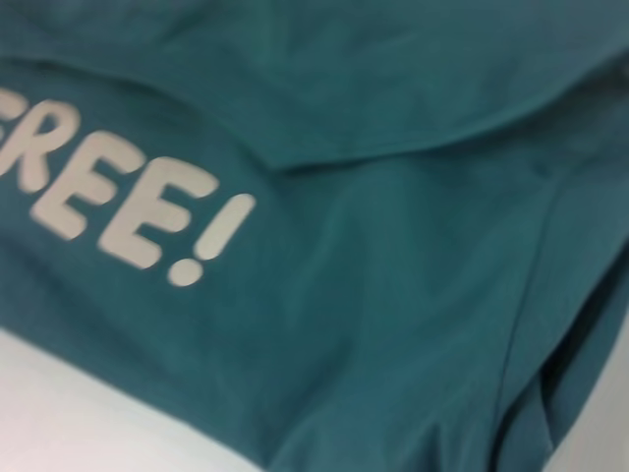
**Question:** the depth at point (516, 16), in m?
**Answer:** 0.286

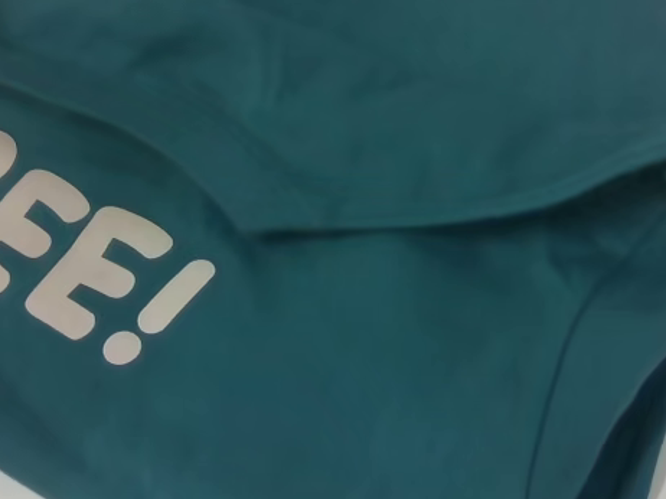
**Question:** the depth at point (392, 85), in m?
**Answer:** 0.361

